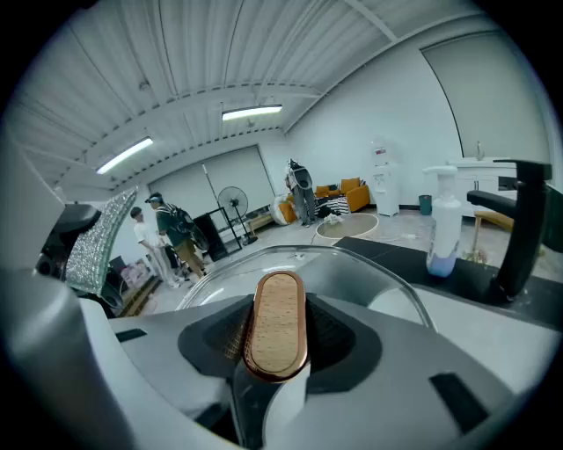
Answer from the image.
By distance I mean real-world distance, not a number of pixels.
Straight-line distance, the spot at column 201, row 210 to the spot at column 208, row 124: two hundred twenty-four centimetres.
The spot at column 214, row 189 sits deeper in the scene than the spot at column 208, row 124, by one hundred twenty-five centimetres.
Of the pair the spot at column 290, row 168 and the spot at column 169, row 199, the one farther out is the spot at column 169, row 199.
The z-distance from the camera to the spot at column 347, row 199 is two hundred thirty-three centimetres.
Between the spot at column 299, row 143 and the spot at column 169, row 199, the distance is four hundred eleven centimetres.
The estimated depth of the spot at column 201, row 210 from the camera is three hundred forty-two centimetres.
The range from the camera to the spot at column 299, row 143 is three hundred fifty-four centimetres.
